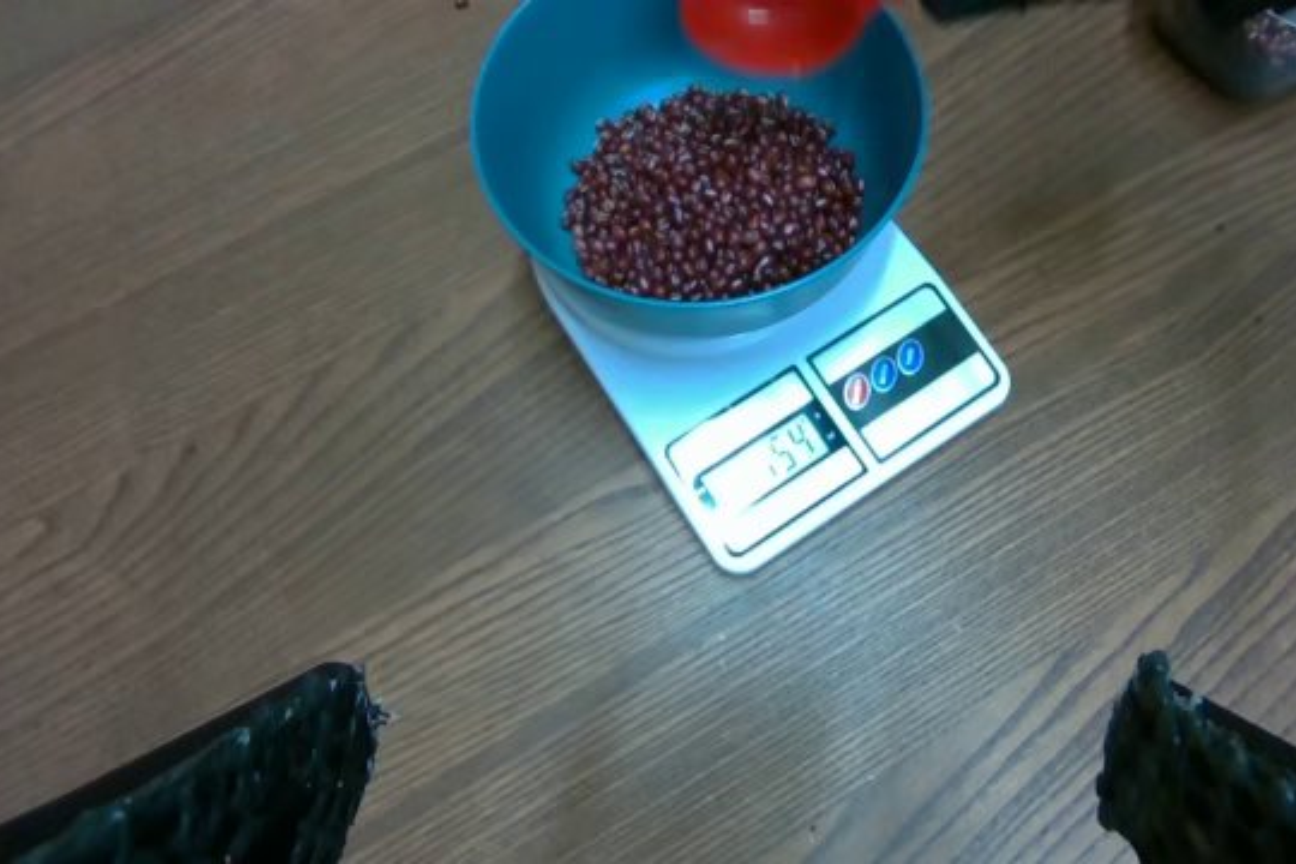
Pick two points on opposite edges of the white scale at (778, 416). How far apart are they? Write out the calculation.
Actual span ≈ 15.0 cm
Edges: (631, 426), (909, 241)
Apparent span = sqrt((909 - 631)^2 + (426 - 241)^2) = 334 px
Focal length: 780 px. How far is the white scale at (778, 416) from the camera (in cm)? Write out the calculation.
Distance = focal length * actual span / apparent span = 780 * 15.0 / 334 = 35.0 cm
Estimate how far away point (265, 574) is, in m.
0.335
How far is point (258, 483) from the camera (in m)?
0.348
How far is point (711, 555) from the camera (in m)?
0.334
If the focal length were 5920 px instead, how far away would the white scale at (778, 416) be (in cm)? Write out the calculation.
Distance = focal length * actual span / apparent span = 5920 * 15.0 / 334 = 265.9 cm
